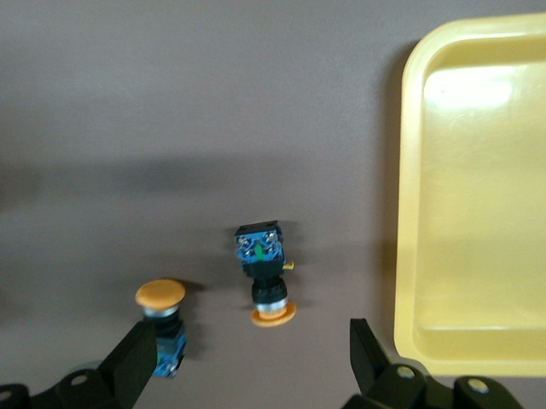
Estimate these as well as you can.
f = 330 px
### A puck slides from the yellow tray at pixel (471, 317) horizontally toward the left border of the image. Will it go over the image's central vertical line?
yes

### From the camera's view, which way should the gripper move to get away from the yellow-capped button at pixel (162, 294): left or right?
right

